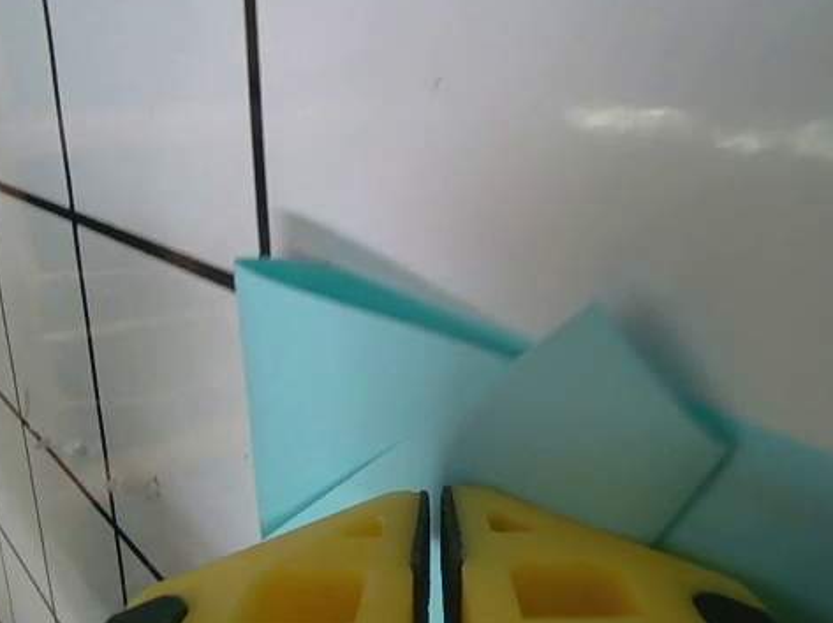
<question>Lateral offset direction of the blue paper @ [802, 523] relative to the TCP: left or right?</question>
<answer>right</answer>
